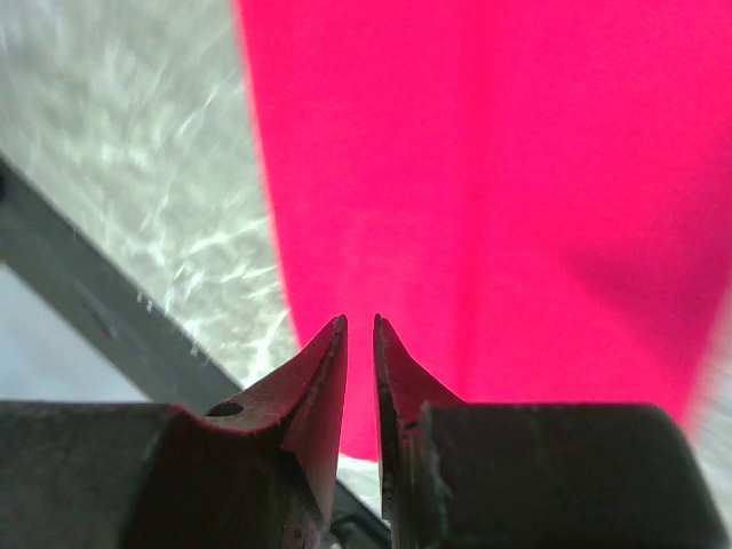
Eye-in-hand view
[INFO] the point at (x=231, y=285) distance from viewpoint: 32 cm
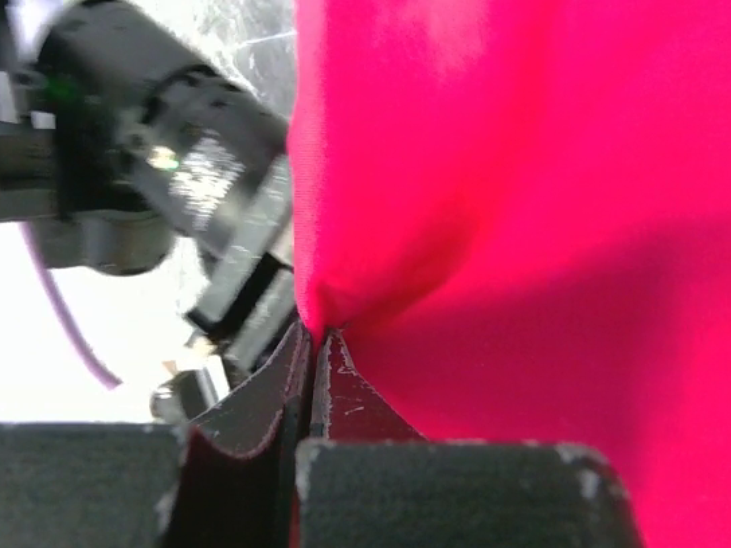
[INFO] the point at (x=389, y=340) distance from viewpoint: 18 cm
